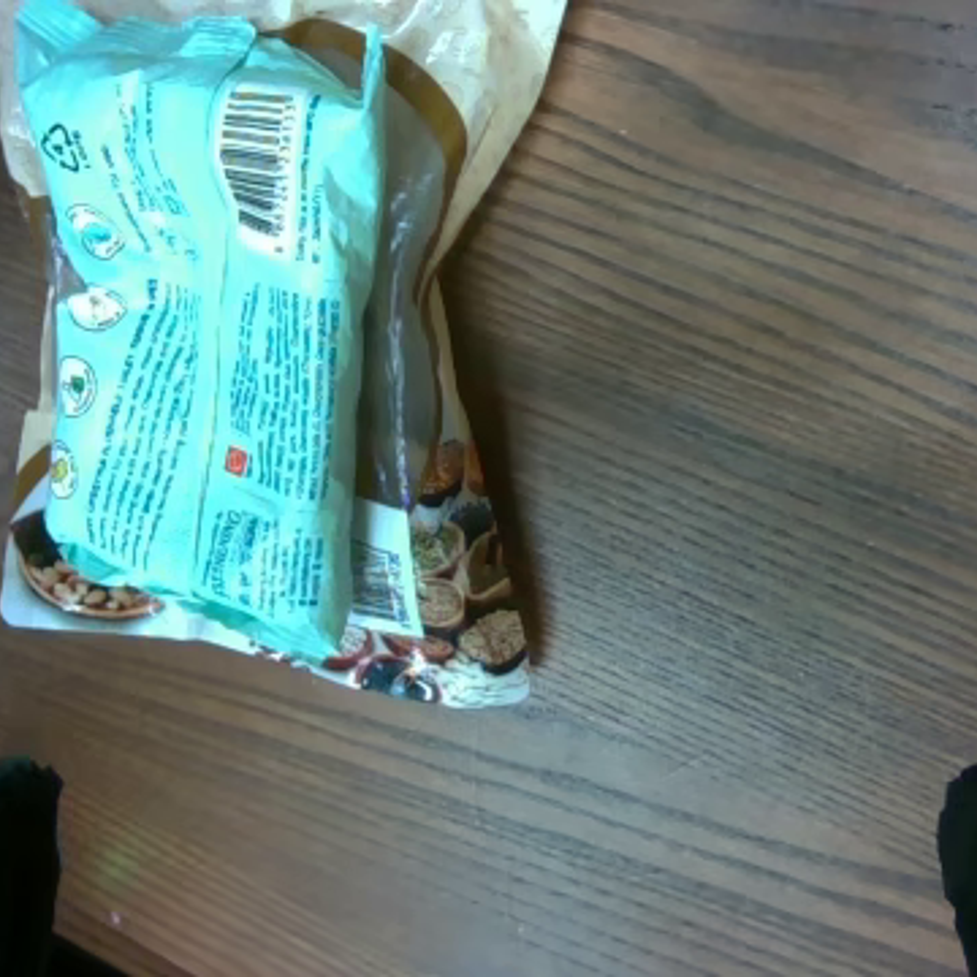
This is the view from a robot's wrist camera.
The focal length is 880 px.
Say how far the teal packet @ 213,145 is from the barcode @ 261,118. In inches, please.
0.4 in
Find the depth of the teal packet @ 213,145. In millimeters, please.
155 mm
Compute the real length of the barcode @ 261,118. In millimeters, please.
23 mm
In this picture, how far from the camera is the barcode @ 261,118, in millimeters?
151 mm
